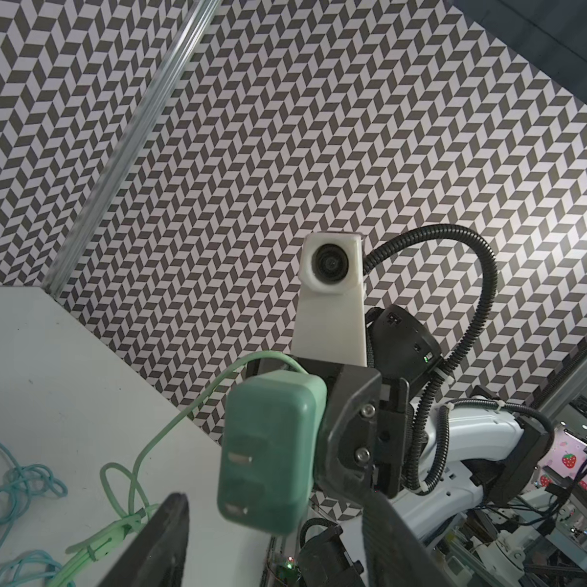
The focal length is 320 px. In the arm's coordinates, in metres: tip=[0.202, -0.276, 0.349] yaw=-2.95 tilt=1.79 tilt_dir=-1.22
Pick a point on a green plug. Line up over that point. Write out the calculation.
Green plug: pixel (277, 402)
Going straight down, the gripper lands: below the picture
Offset right in the picture ≈ -0.012 m
Offset up in the picture ≈ 0.013 m
Picture right, in the arm's axes = (cos(yaw), sin(yaw)) = (cos(-2.95), sin(-2.95)) = (-0.982, -0.190)
Picture up, in the arm's axes = (-sin(yaw), cos(yaw)) = (0.190, -0.982)
Move = offset right · picture right + offset up · picture up = -0.012 · (-0.982, -0.190) + 0.013 · (0.190, -0.982) = (0.014, -0.010) m
New position = tip + move = (0.202, -0.276) + (0.014, -0.010) = (0.216, -0.286) m
Distance to move = √(0.014² + (-0.010)²) = 0.017 m
Already lined up (within 0.02 m)? 0.017 < 0.02, so yes
